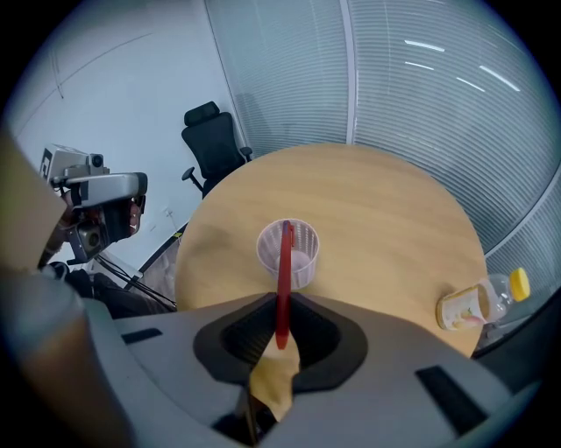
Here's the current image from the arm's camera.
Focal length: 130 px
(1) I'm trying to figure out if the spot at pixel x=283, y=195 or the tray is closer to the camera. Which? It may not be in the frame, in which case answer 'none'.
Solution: none
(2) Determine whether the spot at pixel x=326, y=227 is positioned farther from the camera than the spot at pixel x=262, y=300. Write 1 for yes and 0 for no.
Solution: 1
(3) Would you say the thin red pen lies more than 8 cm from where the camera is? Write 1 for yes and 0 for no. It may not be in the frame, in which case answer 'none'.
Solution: 1
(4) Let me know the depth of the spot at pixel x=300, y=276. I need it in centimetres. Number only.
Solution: 17.2
